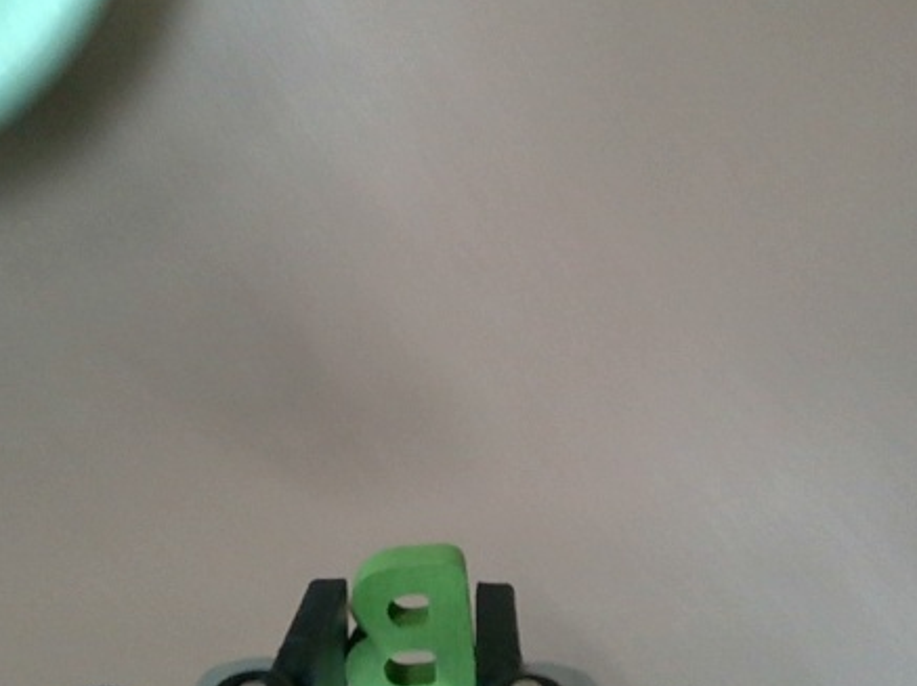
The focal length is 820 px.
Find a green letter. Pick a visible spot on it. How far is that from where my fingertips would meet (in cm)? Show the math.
Where the fingertips would meet: at (408, 660), depth ≈ 16.4 cm
Green letter: at (414, 663), depth ≈ 15.3 cm
Ahead = object depth − fingertip depth = 15.3 − 16.4 = -1.1 cm
Right of the fingertips ≈ 0.2 cm
Down from the fingertips ≈ -0.3 cm
Distance = √(ahead² + right² + down²) = √((-1.1)² + 0.2² + (-0.3)²) = 1.2 cm
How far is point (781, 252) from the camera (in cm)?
23.6
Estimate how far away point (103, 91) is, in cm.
24.1
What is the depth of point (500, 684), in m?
0.120
